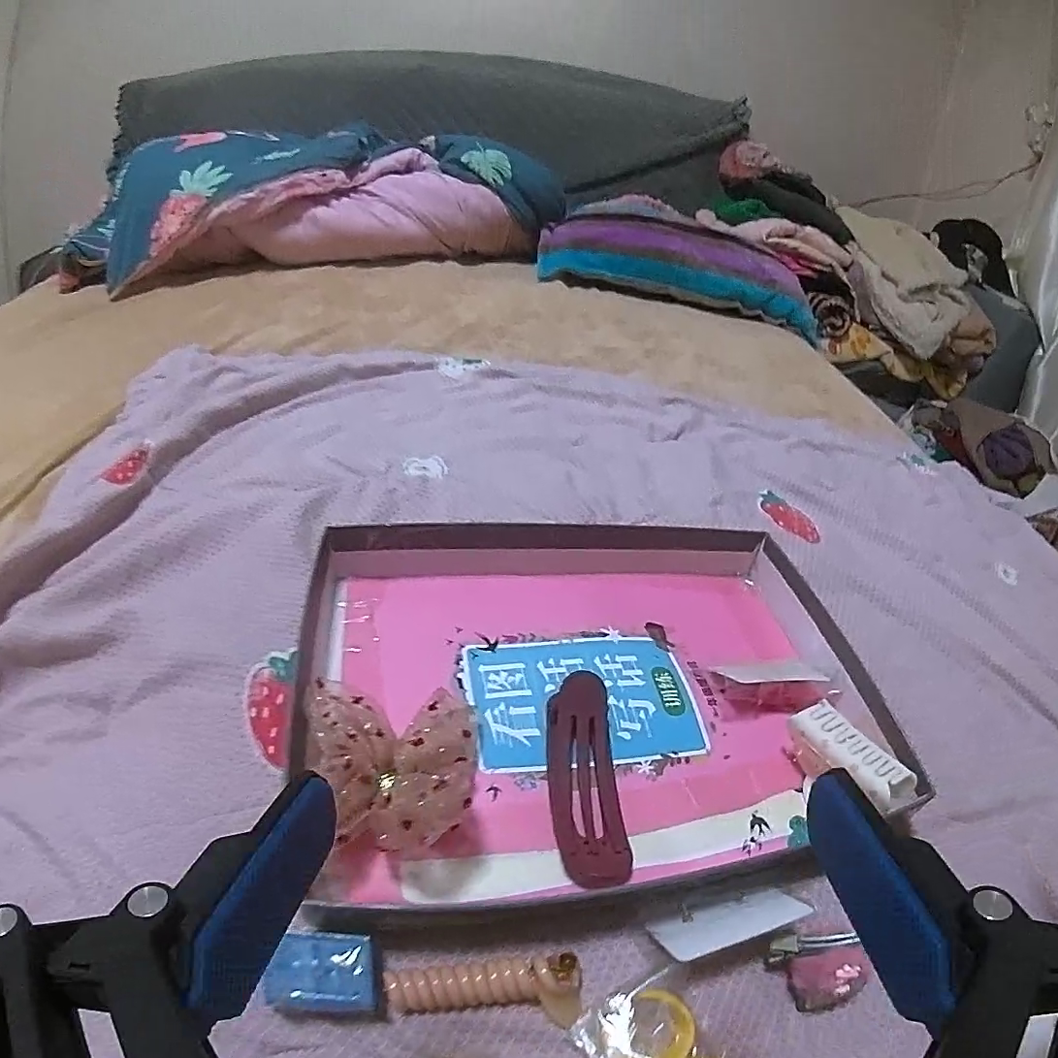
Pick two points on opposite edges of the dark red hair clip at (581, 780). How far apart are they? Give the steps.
True span ≈ 3.3 cm
Edge pixels: (548, 786), (615, 775)
Span in pixels = √((615 - 548)² + (786 - 775)²) = 68 px
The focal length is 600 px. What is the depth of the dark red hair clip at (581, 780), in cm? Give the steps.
Depth = focal length · true span / span in pixels = 600 · 3.3 / 68 = 29.1 cm
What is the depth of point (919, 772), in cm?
27.3
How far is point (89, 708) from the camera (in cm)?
24.5
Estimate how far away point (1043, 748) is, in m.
0.344
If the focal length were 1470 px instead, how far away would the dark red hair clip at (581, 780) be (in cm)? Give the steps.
Depth = focal length · true span / span in pixels = 1470 · 3.3 / 68 = 71.3 cm
